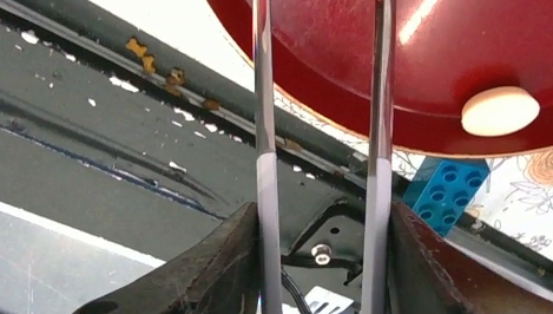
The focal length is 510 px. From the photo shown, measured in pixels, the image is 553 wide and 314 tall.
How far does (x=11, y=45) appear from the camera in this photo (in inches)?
10.49

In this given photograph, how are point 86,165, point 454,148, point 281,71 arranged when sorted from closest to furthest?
point 281,71, point 454,148, point 86,165

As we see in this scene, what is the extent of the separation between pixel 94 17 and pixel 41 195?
12.2 cm

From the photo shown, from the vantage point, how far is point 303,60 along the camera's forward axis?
0.260m

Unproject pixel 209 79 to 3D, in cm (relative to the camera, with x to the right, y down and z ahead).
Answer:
(-3.7, -4.4, 29.5)

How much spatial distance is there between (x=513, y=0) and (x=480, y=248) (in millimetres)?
196

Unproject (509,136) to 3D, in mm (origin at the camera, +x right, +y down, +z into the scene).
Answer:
(129, -11, 270)

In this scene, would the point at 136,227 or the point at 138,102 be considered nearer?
the point at 138,102

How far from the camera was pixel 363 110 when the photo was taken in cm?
27.0

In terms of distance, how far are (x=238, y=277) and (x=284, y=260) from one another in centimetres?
25.3

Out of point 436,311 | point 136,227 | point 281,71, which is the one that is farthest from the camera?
point 136,227

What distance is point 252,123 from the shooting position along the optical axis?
0.312 meters

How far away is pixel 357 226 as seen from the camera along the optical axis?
1.082 feet

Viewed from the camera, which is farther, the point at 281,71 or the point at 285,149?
the point at 285,149

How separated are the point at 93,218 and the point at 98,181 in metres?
0.033

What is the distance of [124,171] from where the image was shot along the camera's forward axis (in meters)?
0.315

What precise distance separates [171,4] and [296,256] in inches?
7.31

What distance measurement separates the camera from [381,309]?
12.6 cm

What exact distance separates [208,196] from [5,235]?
0.139m

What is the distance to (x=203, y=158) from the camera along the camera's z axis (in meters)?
0.308

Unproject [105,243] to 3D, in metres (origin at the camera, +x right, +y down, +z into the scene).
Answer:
(-0.113, 0.058, 0.354)

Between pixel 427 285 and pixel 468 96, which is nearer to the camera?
pixel 427 285

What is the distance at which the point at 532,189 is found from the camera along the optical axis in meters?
0.319
